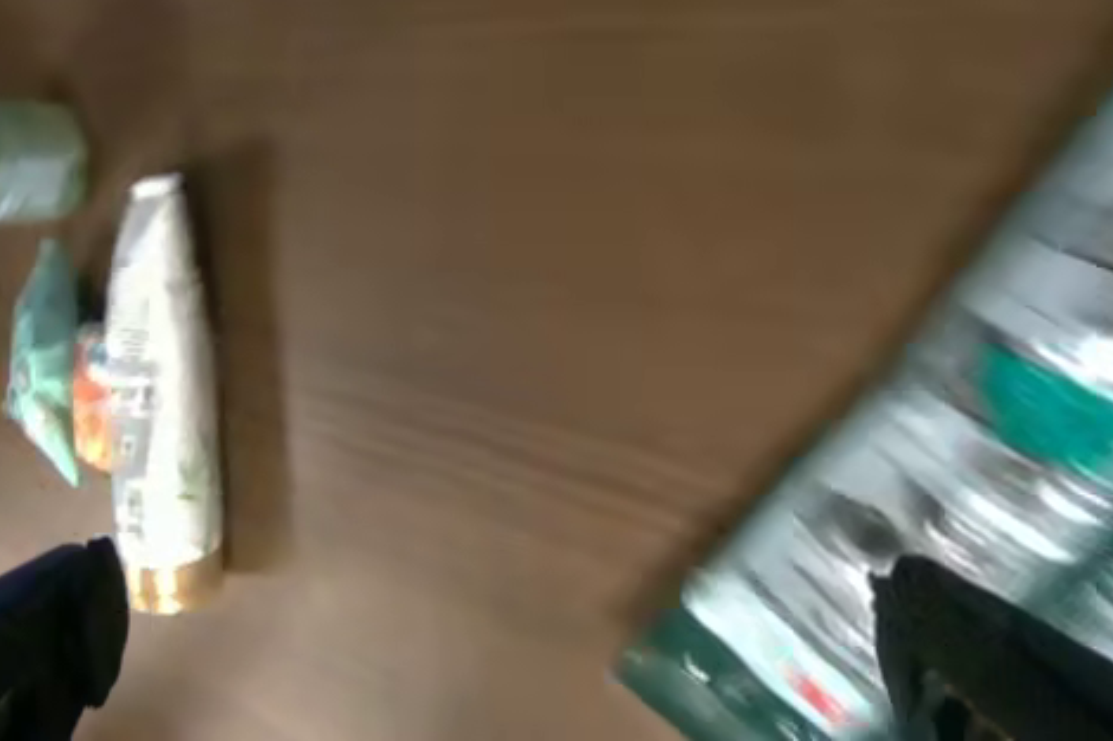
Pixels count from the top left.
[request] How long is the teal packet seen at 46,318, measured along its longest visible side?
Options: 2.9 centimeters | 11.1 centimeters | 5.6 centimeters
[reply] 11.1 centimeters
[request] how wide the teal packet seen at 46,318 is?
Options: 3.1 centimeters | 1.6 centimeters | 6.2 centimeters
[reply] 3.1 centimeters
